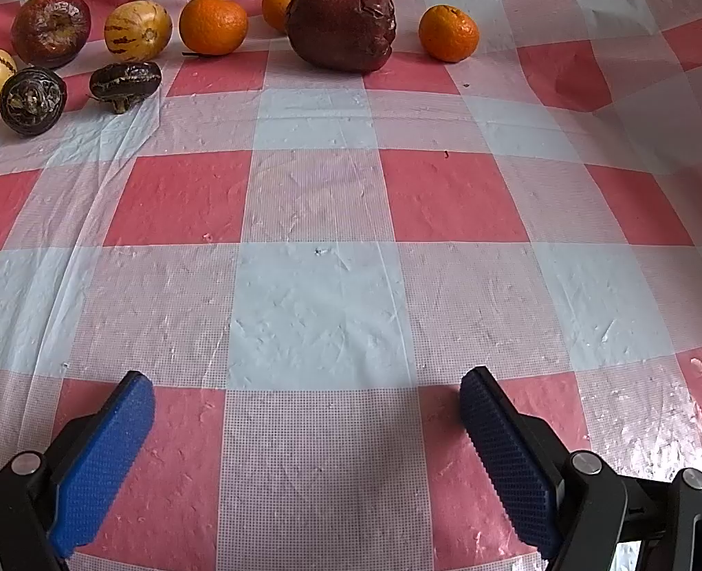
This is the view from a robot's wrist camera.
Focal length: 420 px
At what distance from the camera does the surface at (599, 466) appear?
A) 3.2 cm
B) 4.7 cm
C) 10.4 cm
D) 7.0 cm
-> D
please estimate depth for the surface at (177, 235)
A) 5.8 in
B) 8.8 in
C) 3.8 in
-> A
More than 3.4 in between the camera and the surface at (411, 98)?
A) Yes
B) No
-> A
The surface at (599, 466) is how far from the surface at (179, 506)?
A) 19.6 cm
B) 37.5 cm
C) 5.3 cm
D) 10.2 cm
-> D
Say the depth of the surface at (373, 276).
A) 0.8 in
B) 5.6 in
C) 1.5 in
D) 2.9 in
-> B
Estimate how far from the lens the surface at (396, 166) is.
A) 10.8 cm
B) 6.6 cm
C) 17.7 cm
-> C
